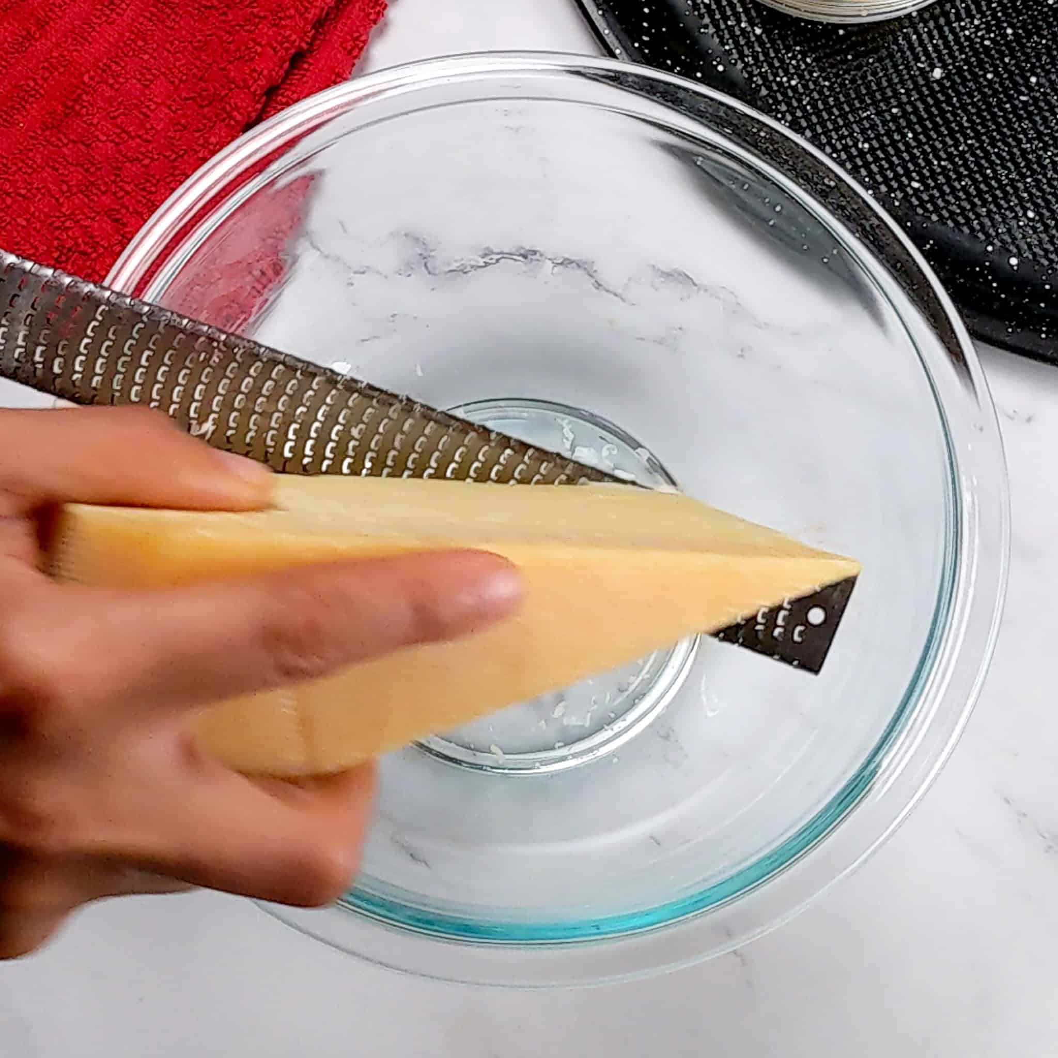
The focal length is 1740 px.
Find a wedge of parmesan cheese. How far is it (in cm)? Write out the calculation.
Location: (419, 692)
Edges: (63, 578), (857, 571)
Size in pixels = sqrt((857 - 63)**2 + (578 - 571)**2) = 794 px
True size ~ 17.1 cm
Distance from the camera = focal length * true size / size in pixels = 1740 * 17.1 / 794 = 37.5 cm
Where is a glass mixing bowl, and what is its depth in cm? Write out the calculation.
Location: (649, 378)
Edges: (496, 60), (769, 923)
Size in pixels = sqrt((769 - 496)**2 + (923 - 60)**2) = 905 px
True size ~ 25.9 cm
Distance from the camera = focal length * true size / size in pixels = 1740 * 25.9 / 905 = 49.8 cm
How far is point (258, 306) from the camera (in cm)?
50.4
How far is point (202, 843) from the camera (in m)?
0.367
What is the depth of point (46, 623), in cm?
33.8
